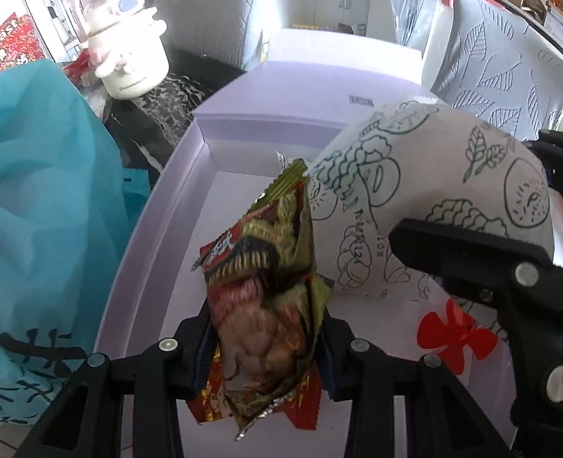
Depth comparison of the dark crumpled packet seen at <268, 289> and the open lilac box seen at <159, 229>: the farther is the open lilac box.
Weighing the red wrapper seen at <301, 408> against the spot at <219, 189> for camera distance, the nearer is the red wrapper seen at <301, 408>.
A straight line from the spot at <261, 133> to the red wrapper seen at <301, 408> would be 160 millimetres long.
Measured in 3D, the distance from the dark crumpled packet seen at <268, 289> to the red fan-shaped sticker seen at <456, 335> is 118 millimetres.
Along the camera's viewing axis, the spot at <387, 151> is 69 millimetres out.
